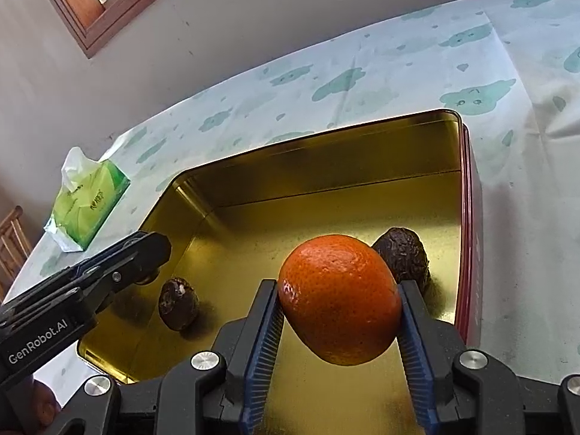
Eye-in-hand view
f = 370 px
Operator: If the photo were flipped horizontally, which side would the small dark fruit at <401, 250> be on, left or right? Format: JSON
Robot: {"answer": "left"}
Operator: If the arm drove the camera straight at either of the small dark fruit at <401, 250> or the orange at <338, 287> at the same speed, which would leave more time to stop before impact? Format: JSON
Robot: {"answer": "the small dark fruit"}
